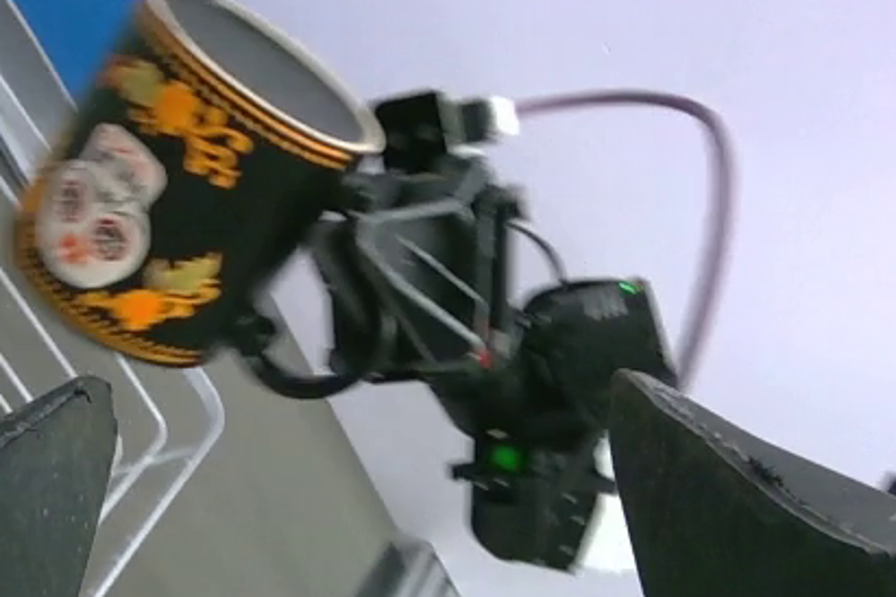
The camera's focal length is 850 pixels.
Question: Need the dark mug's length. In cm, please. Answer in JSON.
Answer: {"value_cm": 13.7}

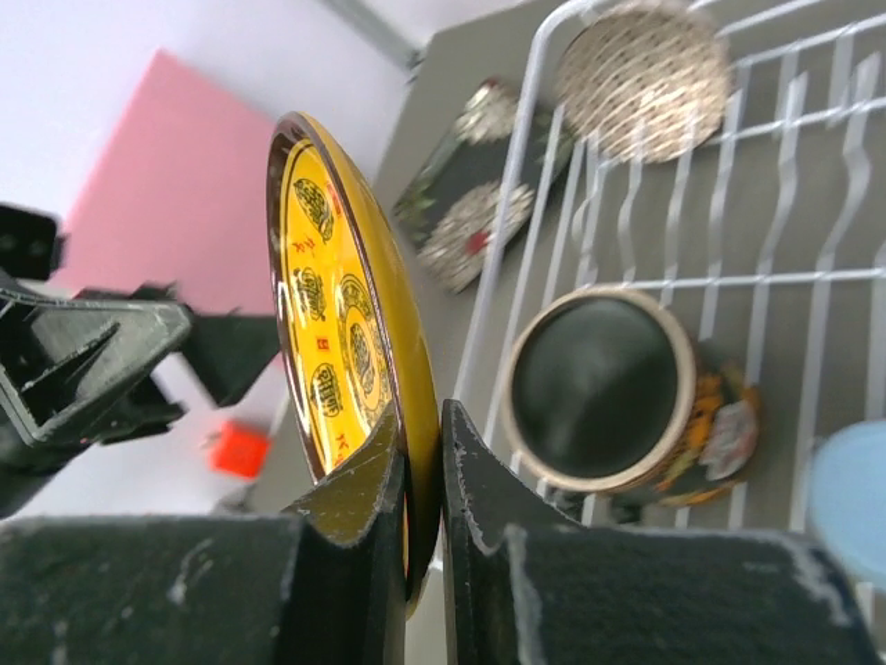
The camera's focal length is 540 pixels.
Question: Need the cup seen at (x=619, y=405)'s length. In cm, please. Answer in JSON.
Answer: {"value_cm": 13.8}

